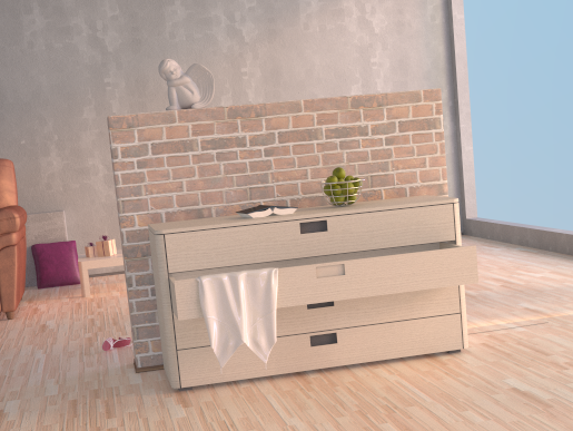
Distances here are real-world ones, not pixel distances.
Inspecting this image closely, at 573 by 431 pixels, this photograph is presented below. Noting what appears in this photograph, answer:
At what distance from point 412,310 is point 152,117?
51.1 inches

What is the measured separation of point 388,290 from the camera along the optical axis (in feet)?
11.7

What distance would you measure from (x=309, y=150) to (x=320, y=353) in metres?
0.90

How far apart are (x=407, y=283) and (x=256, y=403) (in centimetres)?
71

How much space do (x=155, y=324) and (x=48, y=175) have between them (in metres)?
3.74

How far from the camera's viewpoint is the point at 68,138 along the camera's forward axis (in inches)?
296

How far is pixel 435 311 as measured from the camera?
3834 millimetres

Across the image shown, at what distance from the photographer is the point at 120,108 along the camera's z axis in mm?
7596

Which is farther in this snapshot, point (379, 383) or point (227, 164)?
point (227, 164)

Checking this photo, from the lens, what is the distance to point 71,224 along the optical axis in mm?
7566

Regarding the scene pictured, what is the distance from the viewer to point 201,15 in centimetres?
768

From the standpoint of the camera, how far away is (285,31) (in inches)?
308

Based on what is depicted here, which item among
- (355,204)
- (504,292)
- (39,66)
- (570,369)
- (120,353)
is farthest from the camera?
(39,66)

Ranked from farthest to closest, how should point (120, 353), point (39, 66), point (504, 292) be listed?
point (39, 66) → point (504, 292) → point (120, 353)

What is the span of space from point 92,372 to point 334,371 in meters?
1.08

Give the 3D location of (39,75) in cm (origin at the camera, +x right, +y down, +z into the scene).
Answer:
(-184, -104, 747)

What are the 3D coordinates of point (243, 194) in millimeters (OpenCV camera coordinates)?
(-180, -87, 4120)

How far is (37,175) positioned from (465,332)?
4.52 m

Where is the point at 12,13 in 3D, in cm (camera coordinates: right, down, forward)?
(-202, -148, 741)

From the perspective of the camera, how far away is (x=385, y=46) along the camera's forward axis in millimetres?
7981

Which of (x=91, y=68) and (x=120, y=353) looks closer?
(x=120, y=353)

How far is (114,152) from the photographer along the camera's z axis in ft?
13.1

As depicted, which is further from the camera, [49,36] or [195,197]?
[49,36]
